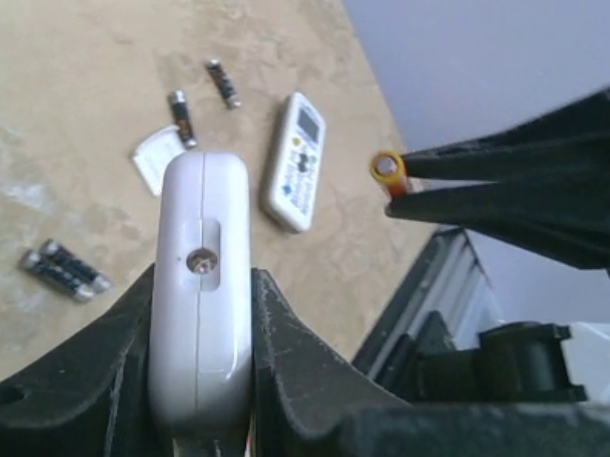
Please tell me the depth of the point at (230, 356) as seen from the camera. Report lengths in inches. Tell me briefly.
It's roughly 3.7 inches from the lens.

Could you estimate how far the white remote seen at (201, 251) is from the camera (inches)? Tell me briefly.
It's roughly 4.0 inches from the lens.

Of the two, the point at (595, 23) and the point at (294, 296), which one is farther back? Tell me briefly.
Looks like the point at (595, 23).

How far is the point at (559, 125) from where the picture was taken (inches)? Tell me briefly.
7.1 inches from the camera.

how much behind the point at (214, 359) is the point at (495, 290)
Report lengths in inches. Tell me briefly.
The gap is 30.3 inches.

Estimate the real-world distance between the white remote seen at (201, 251) and the point at (128, 426). Report lengths in inches. Tell me briefly.
The distance is about 1.2 inches.

Let me know the depth of the point at (128, 426). Report lengths in inches. Tell me briefly.
Approximately 3.3 inches.

Can you measure the point at (230, 356) to the point at (214, 359) (inches)? Tell me briefly.
Approximately 0.1 inches.

